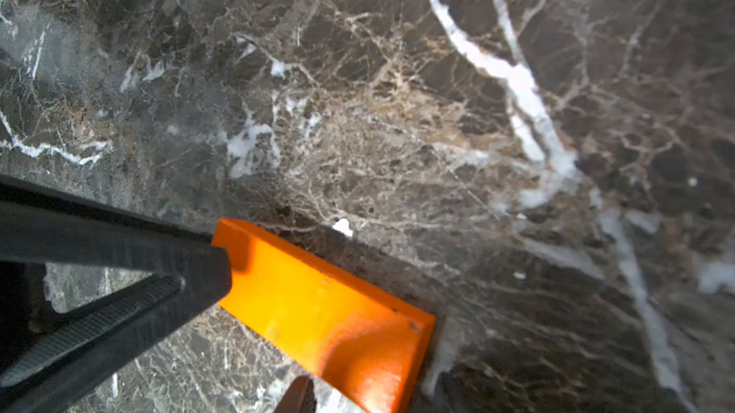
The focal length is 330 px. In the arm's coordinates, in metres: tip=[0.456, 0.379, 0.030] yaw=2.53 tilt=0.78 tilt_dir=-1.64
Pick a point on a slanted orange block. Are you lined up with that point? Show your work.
Slanted orange block: pixel (349, 332)
Going straight down, the gripper lands at: (370, 389)
Error right in the image: about -0.005 m
Error up in the image: about 0.015 m
Image right, in the arm's axes = (cos(yaw), sin(yaw)) = (cos(2.53), sin(2.53)) = (-0.819, 0.574)
Image up, in the arm's axes = (-sin(yaw), cos(yaw)) = (-0.574, -0.819)
Move = error right * image right + error up * image up = -0.005 * (-0.819, 0.574) + 0.015 * (-0.574, -0.819) = (-0.005, -0.015) m
Target = tip + move = (0.456, 0.379) + (-0.005, -0.015) = (0.451, 0.364) m
Length of the move = sqrt((-0.005)^2 + (-0.015)^2) = 0.016 m
Lined up (within 0.02 m)? 0.016 < 0.02, so yes
